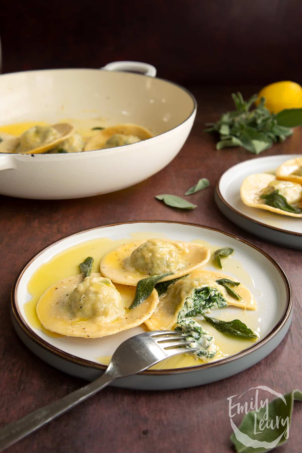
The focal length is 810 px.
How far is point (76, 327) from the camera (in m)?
0.652
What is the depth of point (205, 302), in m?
0.666
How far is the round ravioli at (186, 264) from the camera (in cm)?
70.8
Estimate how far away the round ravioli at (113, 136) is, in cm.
96.7
